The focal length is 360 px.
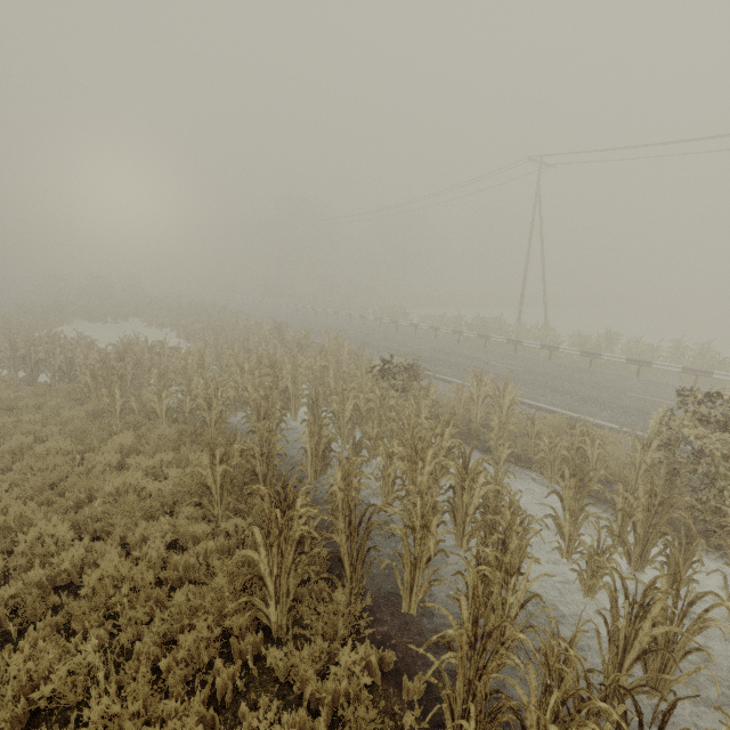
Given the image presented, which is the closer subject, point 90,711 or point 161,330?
point 90,711

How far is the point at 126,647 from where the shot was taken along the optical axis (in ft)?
15.1

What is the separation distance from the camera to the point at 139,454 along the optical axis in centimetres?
852

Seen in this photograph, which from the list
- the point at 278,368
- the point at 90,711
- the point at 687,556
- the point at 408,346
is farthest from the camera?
the point at 408,346

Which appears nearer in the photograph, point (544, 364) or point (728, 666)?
point (728, 666)

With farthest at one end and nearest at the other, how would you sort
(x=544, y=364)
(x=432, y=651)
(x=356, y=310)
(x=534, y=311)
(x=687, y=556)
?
(x=534, y=311), (x=356, y=310), (x=544, y=364), (x=687, y=556), (x=432, y=651)

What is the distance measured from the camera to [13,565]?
17.6 feet

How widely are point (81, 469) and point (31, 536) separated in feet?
9.41

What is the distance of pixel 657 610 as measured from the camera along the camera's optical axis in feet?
12.3

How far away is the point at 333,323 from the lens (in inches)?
1212

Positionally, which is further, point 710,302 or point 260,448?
point 710,302

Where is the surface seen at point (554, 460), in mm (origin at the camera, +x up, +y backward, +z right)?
(-2136, -8188, 4260)

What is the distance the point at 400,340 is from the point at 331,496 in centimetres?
1780

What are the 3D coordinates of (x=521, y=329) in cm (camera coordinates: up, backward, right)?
(226, -2300, 988)

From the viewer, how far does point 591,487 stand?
6.35 metres

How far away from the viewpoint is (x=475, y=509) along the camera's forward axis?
623 cm

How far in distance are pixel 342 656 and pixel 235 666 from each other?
1264 mm

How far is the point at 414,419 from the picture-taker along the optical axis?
27.8 ft

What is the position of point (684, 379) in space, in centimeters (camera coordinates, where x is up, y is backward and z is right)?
(-66, -1681, 1474)

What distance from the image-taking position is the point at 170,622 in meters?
4.62
